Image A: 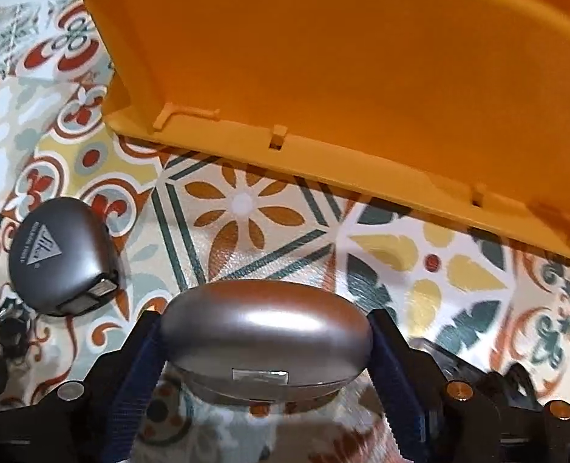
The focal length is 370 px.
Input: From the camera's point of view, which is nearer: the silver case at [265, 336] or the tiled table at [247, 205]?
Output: the silver case
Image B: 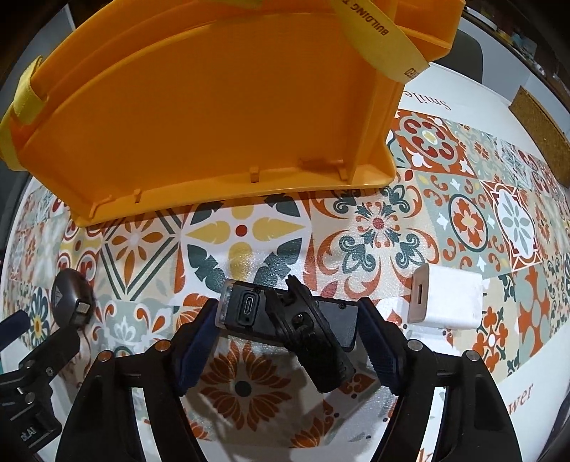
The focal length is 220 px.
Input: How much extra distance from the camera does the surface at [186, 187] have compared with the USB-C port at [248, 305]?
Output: 0.035 metres
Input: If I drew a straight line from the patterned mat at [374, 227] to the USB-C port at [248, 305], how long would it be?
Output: 0.095 metres
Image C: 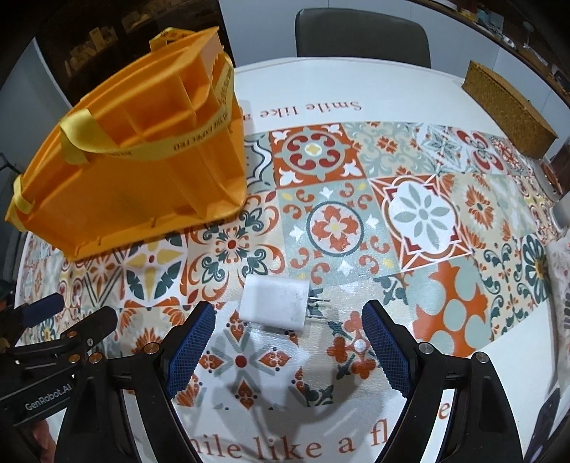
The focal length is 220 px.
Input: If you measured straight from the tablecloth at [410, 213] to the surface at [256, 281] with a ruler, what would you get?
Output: 0.154 metres
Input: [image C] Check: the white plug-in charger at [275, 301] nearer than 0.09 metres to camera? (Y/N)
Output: N
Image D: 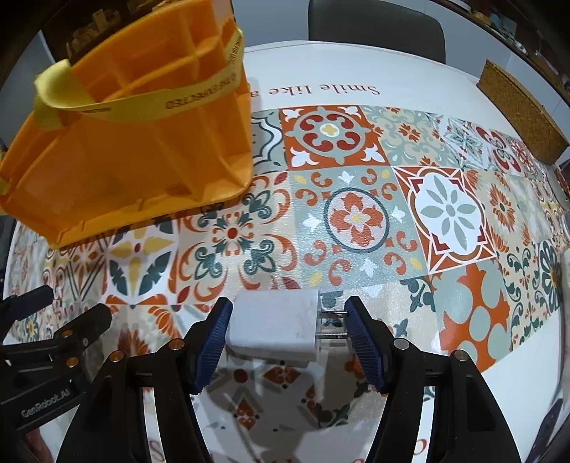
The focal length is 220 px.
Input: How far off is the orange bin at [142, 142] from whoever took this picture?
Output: 0.098 metres
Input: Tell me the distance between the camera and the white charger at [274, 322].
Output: 0.100 metres
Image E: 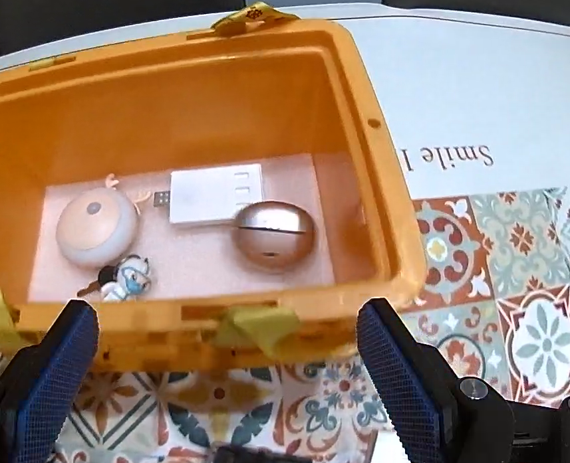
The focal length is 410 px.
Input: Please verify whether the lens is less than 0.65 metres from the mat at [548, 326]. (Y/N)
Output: Y
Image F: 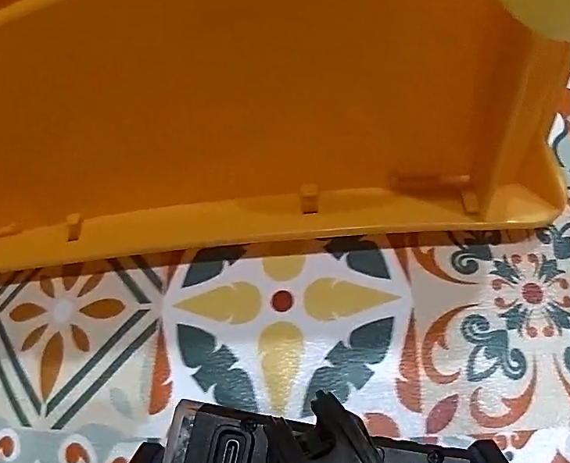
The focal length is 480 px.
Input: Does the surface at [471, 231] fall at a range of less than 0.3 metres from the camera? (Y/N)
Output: Y
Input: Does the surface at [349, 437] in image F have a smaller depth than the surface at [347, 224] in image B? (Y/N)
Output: Y
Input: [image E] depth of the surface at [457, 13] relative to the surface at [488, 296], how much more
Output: 0.172 metres
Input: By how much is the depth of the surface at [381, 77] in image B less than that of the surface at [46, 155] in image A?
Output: 0.121 metres
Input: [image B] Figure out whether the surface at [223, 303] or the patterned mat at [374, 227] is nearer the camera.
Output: the surface at [223, 303]
